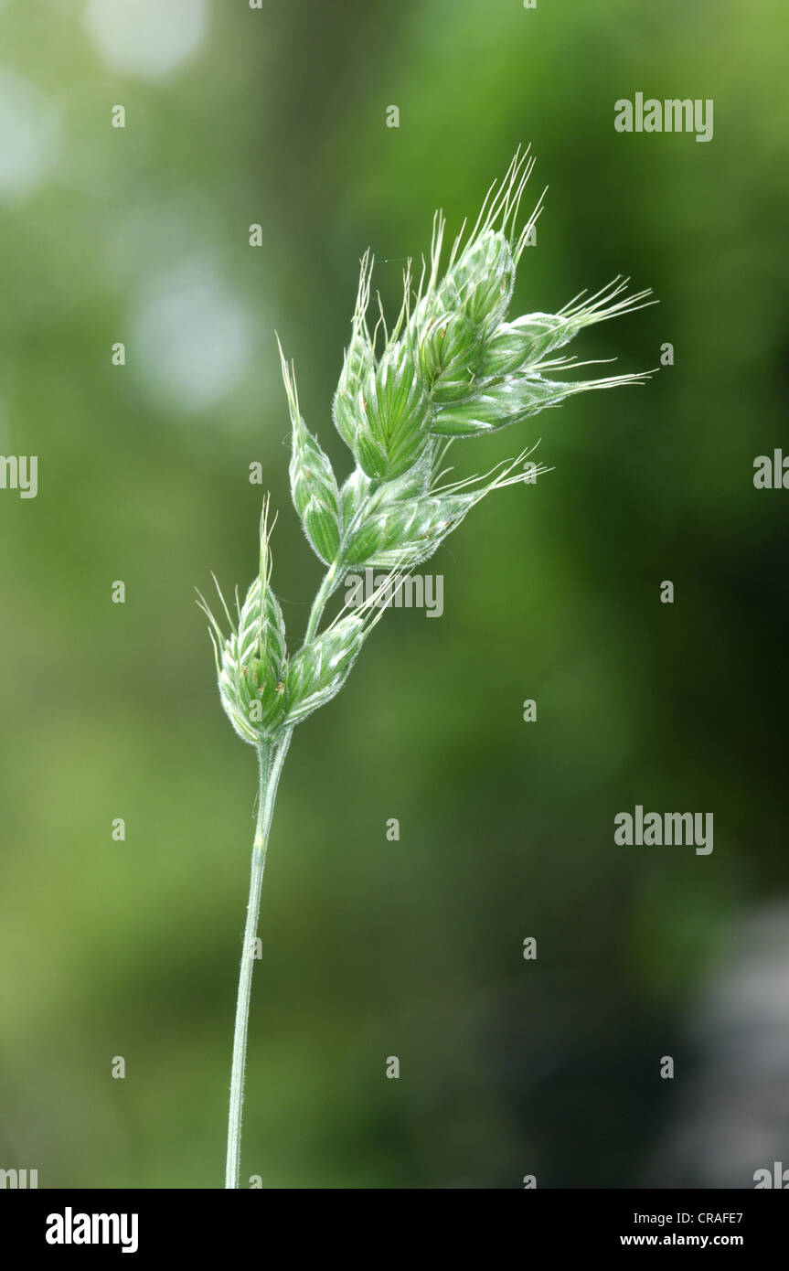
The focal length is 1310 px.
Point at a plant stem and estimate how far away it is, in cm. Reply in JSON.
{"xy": [250, 929], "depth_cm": 11.8}
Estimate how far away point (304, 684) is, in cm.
13.1
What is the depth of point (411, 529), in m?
0.136
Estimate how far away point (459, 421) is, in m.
0.140
